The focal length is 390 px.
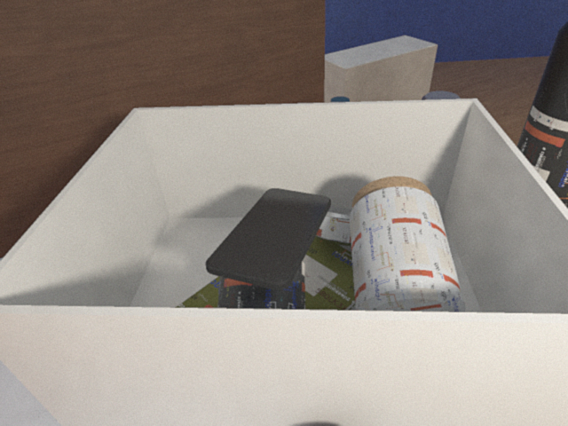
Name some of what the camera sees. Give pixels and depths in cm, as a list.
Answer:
- jar (401,249): 31.9 cm
- phone (271,239): 32.3 cm

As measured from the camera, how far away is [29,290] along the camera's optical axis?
0.289 m

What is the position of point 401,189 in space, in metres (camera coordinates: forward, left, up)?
(0.362, -0.110, 0.022)

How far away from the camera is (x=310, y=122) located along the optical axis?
0.460m

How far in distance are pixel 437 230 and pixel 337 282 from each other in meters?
0.140

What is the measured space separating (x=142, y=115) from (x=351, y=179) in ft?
0.896

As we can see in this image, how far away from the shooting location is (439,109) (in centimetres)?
44.1

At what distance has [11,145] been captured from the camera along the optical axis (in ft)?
2.144

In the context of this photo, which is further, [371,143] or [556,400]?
[371,143]

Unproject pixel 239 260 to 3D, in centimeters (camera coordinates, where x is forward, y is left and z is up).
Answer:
(29.8, 3.4, -3.6)

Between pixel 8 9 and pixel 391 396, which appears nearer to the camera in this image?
pixel 391 396

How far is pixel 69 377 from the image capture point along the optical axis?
0.279m

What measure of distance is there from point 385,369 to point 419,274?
8.6 cm

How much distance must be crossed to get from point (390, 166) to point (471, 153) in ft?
0.308

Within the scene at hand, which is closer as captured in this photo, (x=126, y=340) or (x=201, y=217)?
(x=126, y=340)

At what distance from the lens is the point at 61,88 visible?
64.6 cm

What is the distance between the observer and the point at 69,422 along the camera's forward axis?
329 mm

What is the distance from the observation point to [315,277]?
449 mm
